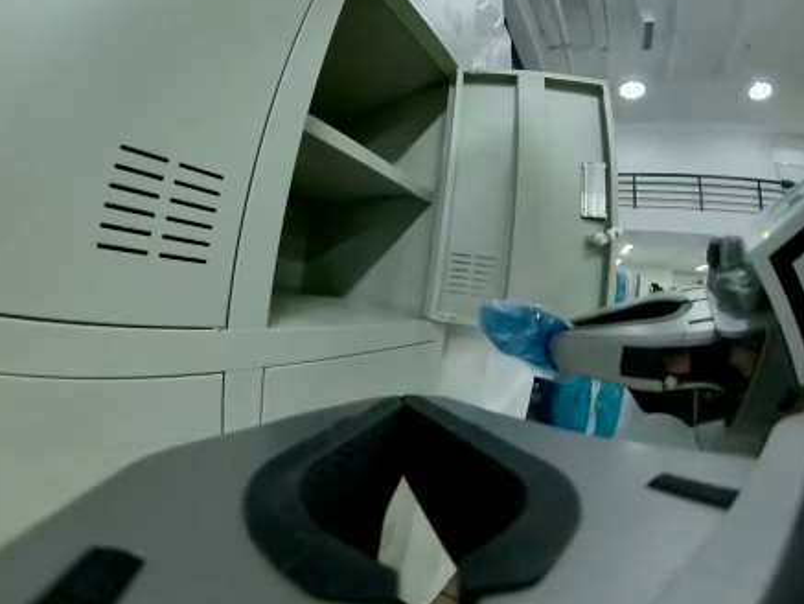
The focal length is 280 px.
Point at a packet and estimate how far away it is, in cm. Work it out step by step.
Location: (523, 336)
Opposite edges: (511, 356), (538, 305)
Size in pixels = √((538 - 511)² + (356 - 305)²) = 58 px
Physical size ≈ 3.9 cm
Distance = focal length · physical size / size in pixels = 280 · 3.9 / 58 = 18.8 cm
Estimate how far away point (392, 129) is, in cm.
55.0
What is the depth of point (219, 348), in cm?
16.5
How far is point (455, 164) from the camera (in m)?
0.417
